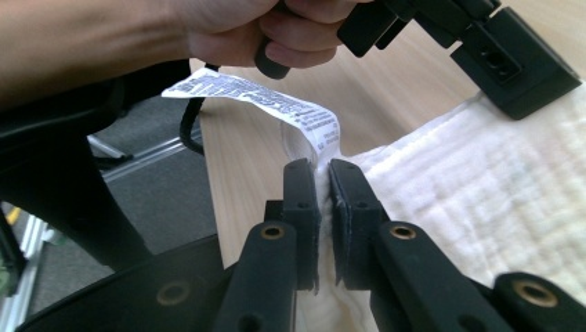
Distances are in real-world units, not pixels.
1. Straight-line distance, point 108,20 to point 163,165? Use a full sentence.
The direct distance between point 108,20 and point 163,165 works out to 113.8 cm.
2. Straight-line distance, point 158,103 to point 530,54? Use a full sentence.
The direct distance between point 158,103 and point 530,54 works out to 162.7 cm.
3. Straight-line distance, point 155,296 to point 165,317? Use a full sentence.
The direct distance between point 155,296 and point 165,317 works out to 0.5 cm.
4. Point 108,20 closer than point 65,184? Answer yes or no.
Yes.
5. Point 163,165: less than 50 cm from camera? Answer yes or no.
No.
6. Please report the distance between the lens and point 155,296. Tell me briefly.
Point 155,296 lies at roughly 5.2 cm from the camera.
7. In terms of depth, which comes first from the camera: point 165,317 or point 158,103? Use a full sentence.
Of point 165,317 and point 158,103, the one in front from the camera's view is point 165,317.
